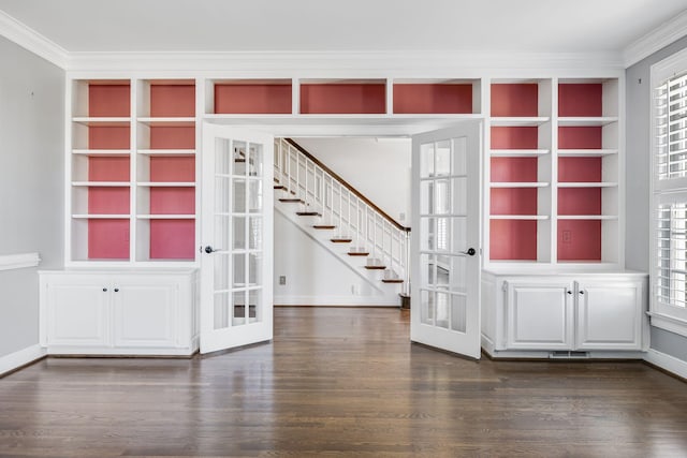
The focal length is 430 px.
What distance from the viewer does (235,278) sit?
170 inches

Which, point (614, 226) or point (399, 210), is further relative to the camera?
point (399, 210)

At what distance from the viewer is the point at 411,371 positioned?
11.9 ft

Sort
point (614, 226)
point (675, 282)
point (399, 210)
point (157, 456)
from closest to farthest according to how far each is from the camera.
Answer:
point (157, 456), point (675, 282), point (614, 226), point (399, 210)

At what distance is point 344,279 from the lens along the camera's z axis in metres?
6.67

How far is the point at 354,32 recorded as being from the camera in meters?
3.75

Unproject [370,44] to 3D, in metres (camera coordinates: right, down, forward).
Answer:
(0.26, -1.72, 4.01)

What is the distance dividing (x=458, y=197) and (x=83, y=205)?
386 cm

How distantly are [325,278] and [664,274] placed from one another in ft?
14.0

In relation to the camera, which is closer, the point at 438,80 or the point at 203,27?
the point at 203,27

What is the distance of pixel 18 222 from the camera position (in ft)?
12.1

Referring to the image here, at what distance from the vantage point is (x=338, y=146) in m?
8.10

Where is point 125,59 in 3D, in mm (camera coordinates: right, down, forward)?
(-2162, -1679, 4246)

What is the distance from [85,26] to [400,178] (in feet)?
18.5

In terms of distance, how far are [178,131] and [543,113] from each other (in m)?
3.78

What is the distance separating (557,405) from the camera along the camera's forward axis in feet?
9.79

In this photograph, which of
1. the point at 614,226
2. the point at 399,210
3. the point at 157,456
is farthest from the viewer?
the point at 399,210

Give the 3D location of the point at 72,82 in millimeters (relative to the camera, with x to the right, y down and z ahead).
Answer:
(-2719, -1476, 4305)

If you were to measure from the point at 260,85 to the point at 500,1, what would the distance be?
8.05ft

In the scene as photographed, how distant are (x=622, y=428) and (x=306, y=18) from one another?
368cm

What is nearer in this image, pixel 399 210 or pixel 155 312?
pixel 155 312

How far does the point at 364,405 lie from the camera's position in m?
2.94

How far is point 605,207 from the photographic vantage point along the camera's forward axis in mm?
4371
